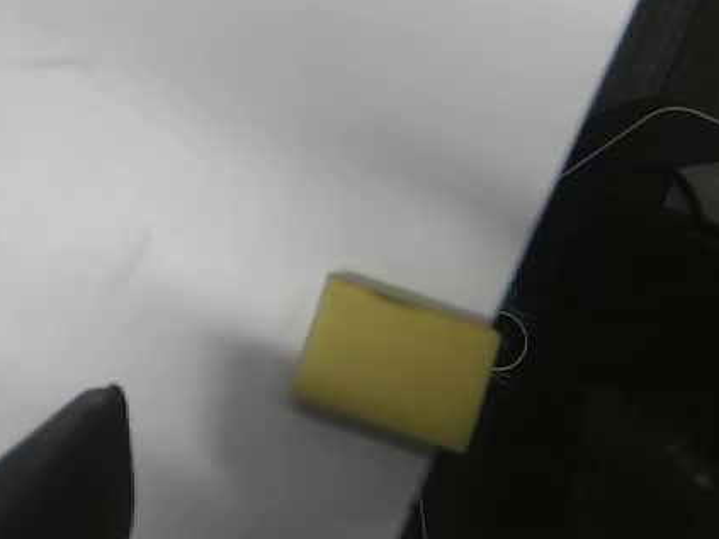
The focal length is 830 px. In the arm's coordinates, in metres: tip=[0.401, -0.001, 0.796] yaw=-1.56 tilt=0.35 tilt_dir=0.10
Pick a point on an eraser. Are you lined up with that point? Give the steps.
Eraser: pixel (398, 363)
Spot straight below the gripper: (350, 410)
Gap right in the picture ≈ 0.008 m
Gap up in the picture ≈ 0.008 m
Picture right, in the arm's axes = (cos(yaw), sin(yaw)) = (cos(-1.56), sin(-1.56)) = (0.011, -1.000)
Picture up, in the arm's axes = (-sin(yaw), cos(yaw)) = (1.000, 0.011)
Move = gap right × picture right + gap up × picture up = 0.008 × (0.011, -1.000) + 0.008 × (1.000, 0.011) = (0.008, -0.008) m
Target = tip + move = (0.401, -0.001) + (0.008, -0.008) = (0.409, -0.009) m
Distance to move = √(0.008² + (-0.008)²) = 0.011 m
Lined up (within 0.02 m)? 0.011 < 0.02, so yes
